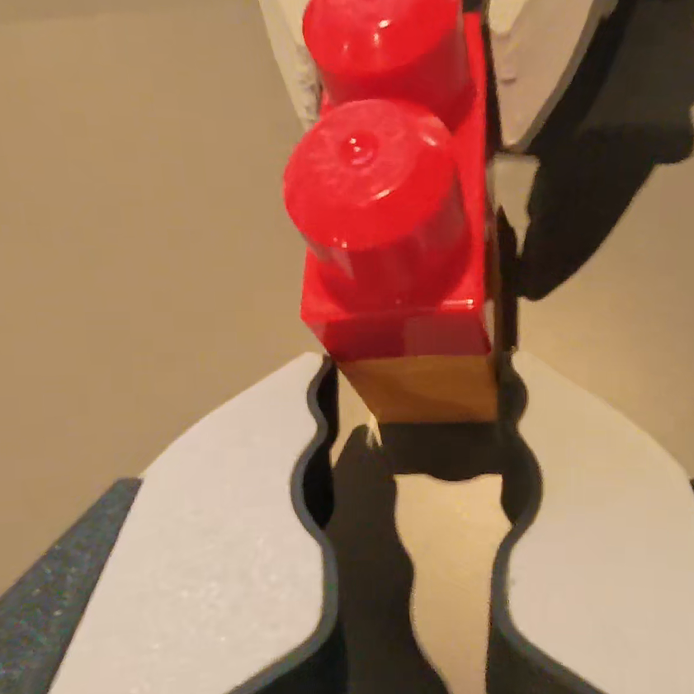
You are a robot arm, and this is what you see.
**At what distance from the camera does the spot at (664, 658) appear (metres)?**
0.065

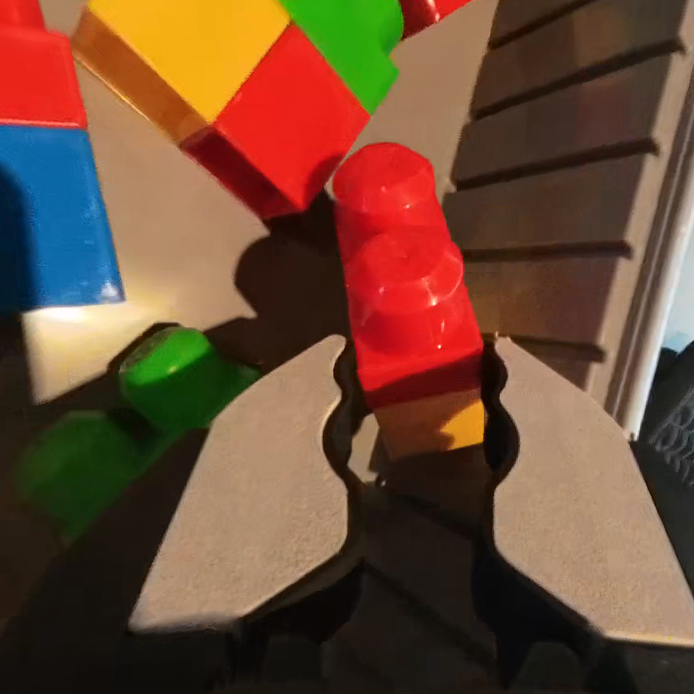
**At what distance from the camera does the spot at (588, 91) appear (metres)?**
0.168

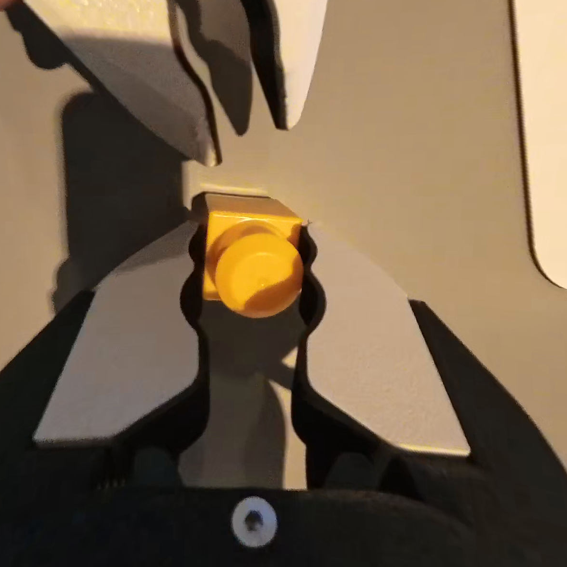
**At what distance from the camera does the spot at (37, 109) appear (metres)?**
0.141

